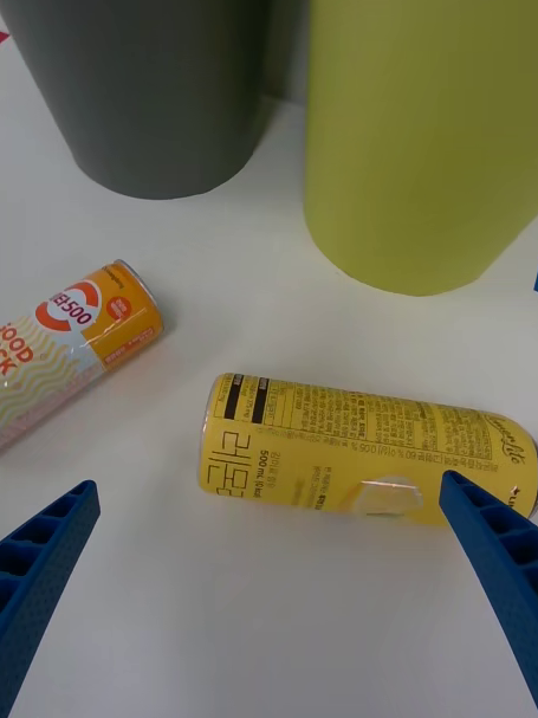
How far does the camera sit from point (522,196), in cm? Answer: 24.1
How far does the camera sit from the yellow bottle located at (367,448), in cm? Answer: 21.6
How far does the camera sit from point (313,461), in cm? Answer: 21.5
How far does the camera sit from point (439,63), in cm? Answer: 17.9
